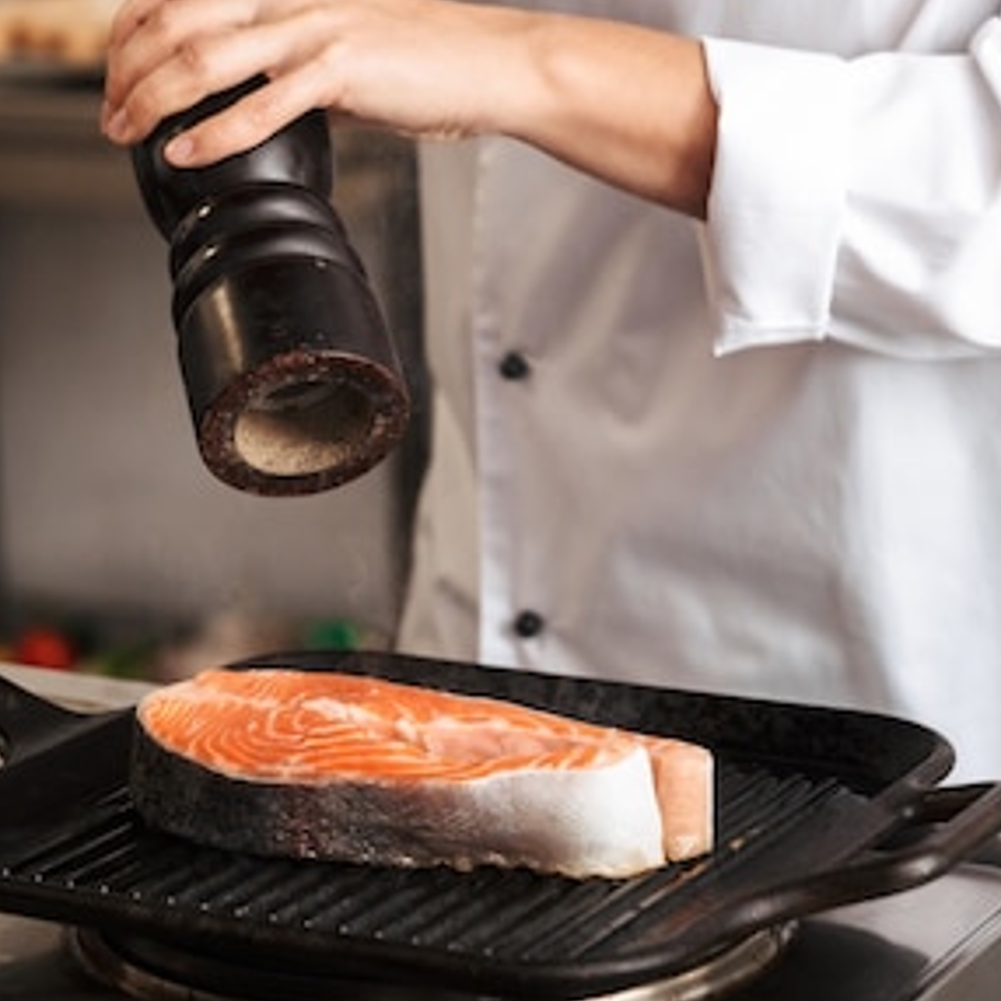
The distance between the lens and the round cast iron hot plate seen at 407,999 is 1.48 metres.
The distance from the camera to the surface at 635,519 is 2.03 metres.
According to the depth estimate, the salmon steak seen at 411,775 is 1.55 metres from the camera.
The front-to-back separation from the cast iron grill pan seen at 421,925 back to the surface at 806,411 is 0.48 metres.
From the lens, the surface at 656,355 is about 2.03 metres away.
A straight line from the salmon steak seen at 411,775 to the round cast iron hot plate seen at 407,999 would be 0.09 metres long.
